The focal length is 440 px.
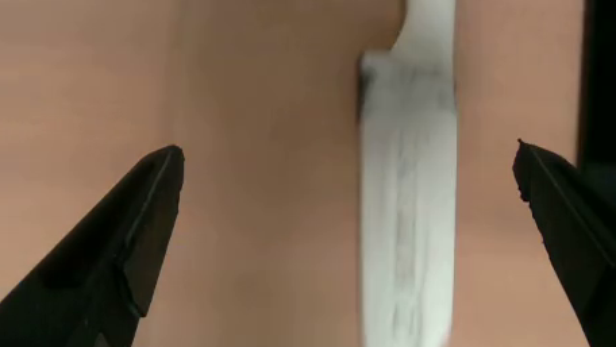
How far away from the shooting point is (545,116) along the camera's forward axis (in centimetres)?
24.5

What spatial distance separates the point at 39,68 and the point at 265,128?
0.128 metres

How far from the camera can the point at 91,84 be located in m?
0.242

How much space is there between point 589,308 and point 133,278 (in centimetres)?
9.7

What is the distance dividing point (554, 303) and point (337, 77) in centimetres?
17.0

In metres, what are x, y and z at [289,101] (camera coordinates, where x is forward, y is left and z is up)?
(0.244, 0.010, 0.039)

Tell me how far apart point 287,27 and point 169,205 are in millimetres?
158

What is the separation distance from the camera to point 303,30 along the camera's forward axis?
0.803 feet

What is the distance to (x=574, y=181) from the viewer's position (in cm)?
10.5

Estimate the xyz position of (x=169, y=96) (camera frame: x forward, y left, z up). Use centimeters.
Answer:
(24.2, 7.5, 4.2)

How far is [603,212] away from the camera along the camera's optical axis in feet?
0.312

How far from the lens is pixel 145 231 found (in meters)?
0.100

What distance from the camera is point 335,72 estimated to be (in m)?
0.245

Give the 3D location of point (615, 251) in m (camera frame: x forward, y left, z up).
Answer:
(0.085, -0.061, -0.016)

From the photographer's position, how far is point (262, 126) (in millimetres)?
241

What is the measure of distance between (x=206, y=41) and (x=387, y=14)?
101mm

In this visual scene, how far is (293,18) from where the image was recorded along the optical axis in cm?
24.5

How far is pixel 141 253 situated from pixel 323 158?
0.499 feet
